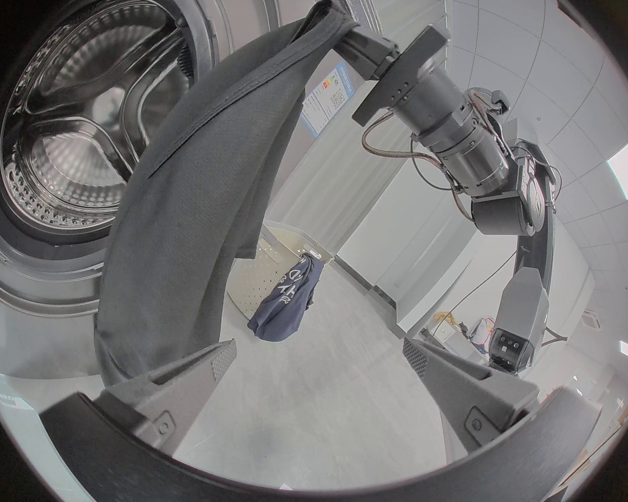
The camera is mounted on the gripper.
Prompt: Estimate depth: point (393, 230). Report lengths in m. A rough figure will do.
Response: 2.17 m.

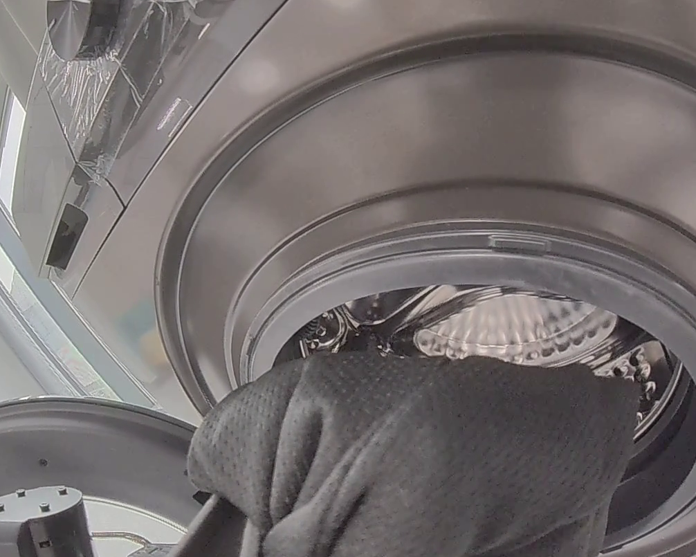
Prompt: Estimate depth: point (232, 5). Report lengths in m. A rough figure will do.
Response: 0.10 m.

